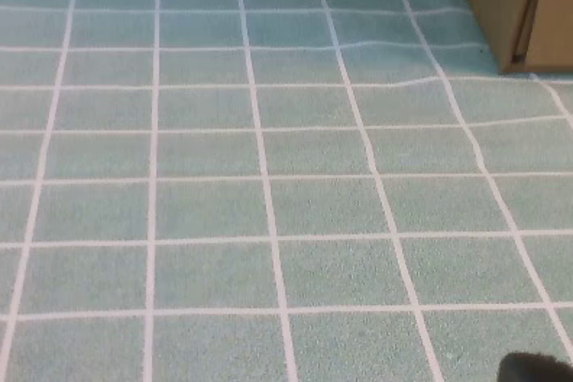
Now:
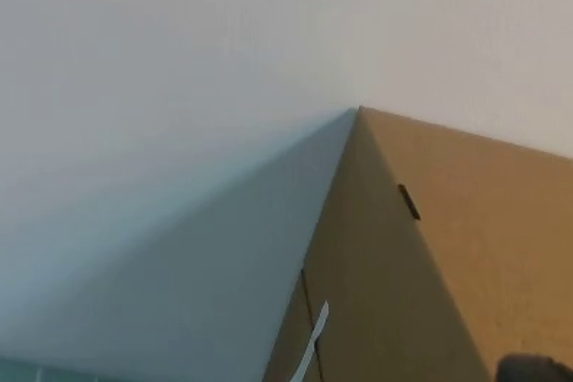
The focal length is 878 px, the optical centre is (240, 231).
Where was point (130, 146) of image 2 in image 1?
out of view
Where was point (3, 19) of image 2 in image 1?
out of view
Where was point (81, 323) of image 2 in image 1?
out of view
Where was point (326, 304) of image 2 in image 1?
out of view
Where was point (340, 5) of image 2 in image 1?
out of view
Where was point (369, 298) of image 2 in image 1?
out of view
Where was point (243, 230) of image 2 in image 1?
out of view
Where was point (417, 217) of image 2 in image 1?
out of view
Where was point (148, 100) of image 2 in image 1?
out of view
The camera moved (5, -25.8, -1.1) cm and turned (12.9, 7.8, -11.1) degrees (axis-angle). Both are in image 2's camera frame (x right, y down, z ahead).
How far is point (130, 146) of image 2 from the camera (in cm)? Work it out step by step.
Same point in image 1: out of view, so can't triangulate
Depth: about 62.0 cm
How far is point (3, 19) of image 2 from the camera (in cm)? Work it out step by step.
Same point in image 1: out of view, so can't triangulate
Depth: about 57.0 cm
